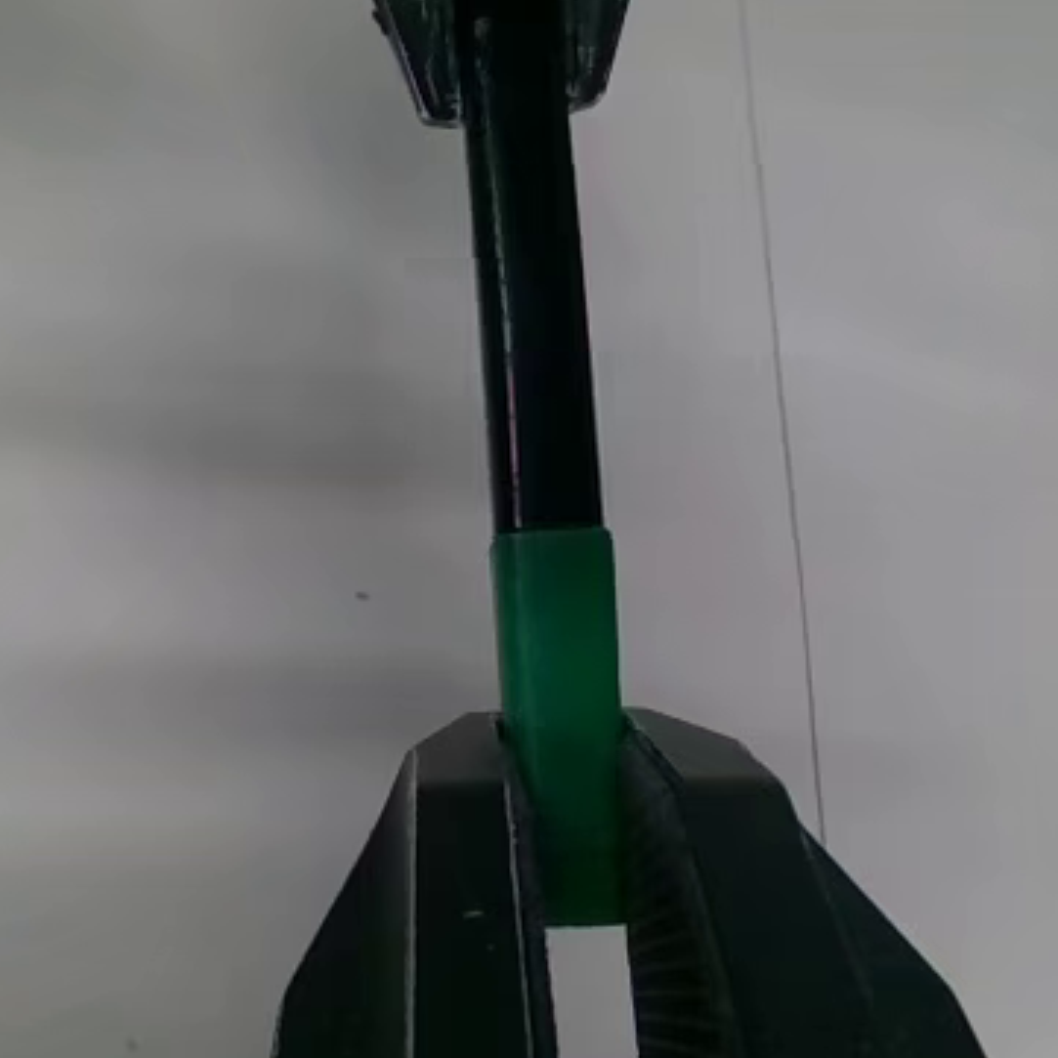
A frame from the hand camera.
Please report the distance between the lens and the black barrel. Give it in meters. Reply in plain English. Close to 0.099 m.
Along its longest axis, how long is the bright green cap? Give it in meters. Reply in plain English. It measures roughly 0.032 m.
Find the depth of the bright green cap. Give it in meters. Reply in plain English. Somewhere near 0.093 m.
